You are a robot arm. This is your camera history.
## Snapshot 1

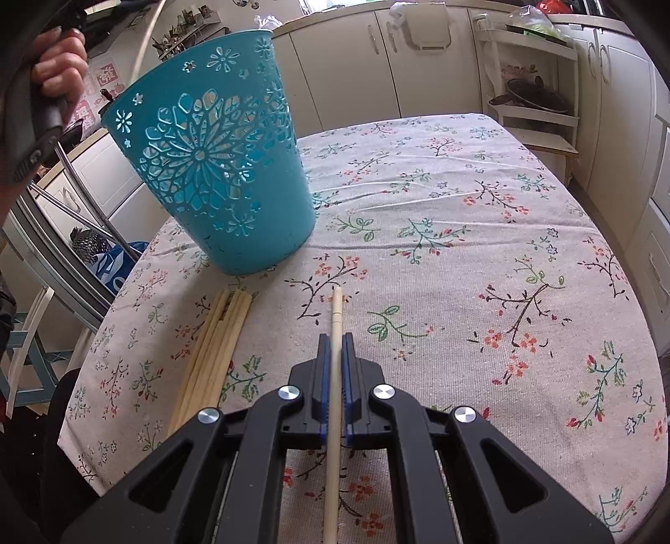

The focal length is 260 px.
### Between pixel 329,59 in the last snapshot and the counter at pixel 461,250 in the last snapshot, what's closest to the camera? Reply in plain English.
Comparing pixel 329,59 in the last snapshot with the counter at pixel 461,250 in the last snapshot, the nearer to the camera is the counter at pixel 461,250 in the last snapshot.

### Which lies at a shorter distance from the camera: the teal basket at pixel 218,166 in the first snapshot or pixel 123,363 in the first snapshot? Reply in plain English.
For the teal basket at pixel 218,166 in the first snapshot versus pixel 123,363 in the first snapshot, closer to the camera is the teal basket at pixel 218,166 in the first snapshot.

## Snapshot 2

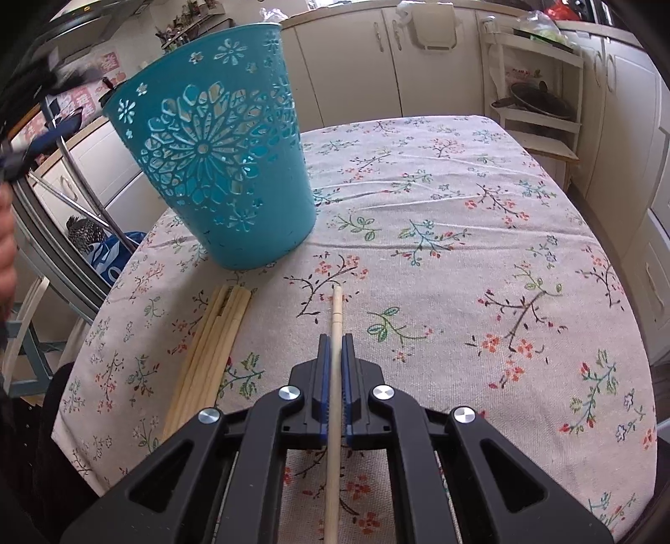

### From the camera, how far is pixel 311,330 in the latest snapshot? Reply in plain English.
Pixel 311,330 in the latest snapshot has a depth from the camera of 143 mm.

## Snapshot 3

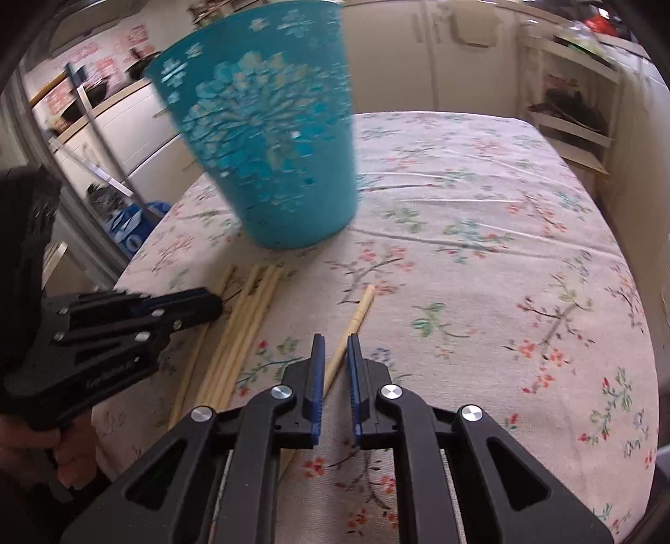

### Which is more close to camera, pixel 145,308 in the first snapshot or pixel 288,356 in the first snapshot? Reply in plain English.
Of pixel 145,308 in the first snapshot and pixel 288,356 in the first snapshot, nearest the camera position is pixel 288,356 in the first snapshot.

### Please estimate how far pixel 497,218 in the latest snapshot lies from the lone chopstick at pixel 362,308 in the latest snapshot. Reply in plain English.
Taking depth into account, pixel 497,218 in the latest snapshot and the lone chopstick at pixel 362,308 in the latest snapshot are 124 mm apart.

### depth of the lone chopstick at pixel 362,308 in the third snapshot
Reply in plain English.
Looking through the camera, the lone chopstick at pixel 362,308 in the third snapshot is about 144 mm away.

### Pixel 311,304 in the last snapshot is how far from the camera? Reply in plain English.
The camera is separated from pixel 311,304 in the last snapshot by 153 mm.

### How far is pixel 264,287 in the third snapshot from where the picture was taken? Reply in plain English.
From the lens, pixel 264,287 in the third snapshot is about 169 mm away.

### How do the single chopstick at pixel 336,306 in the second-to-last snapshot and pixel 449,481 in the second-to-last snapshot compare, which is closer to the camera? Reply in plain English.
In the depth comparison of the single chopstick at pixel 336,306 in the second-to-last snapshot and pixel 449,481 in the second-to-last snapshot, the closer one is pixel 449,481 in the second-to-last snapshot.

